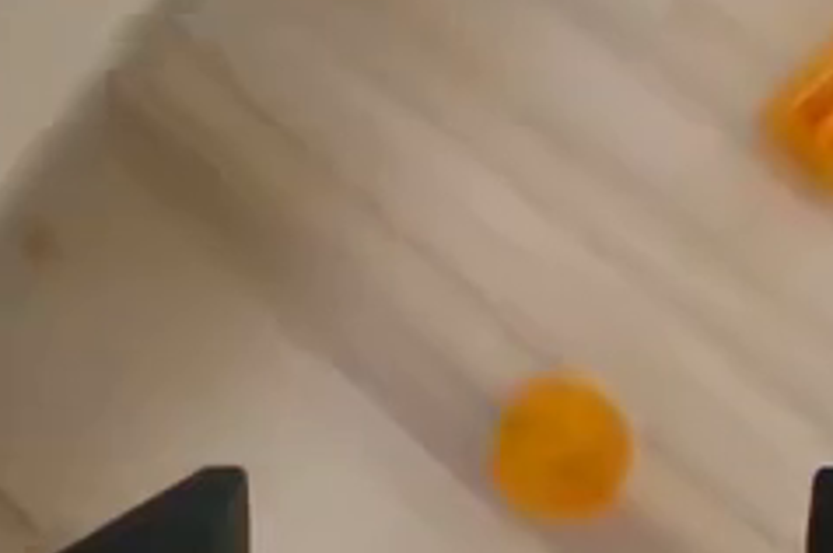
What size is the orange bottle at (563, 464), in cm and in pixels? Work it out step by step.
True size ≈ 4.1 cm
Edges: (563, 372), (563, 519)
Size in the image = 519 − 372 = 147 px
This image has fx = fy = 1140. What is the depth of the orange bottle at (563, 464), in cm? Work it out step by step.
Distance from the camera = focal length × true size ÷ size in the image = 1140 × 4.1 ÷ 147 = 31.8 cm
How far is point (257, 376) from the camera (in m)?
0.395
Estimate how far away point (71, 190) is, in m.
0.407
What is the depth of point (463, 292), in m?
0.386
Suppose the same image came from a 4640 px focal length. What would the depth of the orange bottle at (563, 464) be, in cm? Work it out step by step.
Distance from the camera = focal length × true size ÷ size in the image = 4640 × 4.1 ÷ 147 = 129.4 cm
